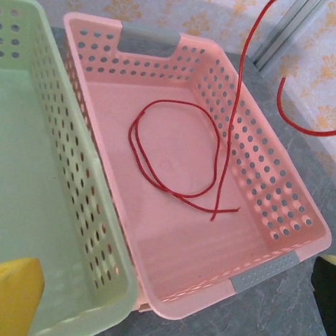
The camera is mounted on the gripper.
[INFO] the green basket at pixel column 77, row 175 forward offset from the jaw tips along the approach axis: 13 cm
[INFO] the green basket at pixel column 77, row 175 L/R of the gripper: left
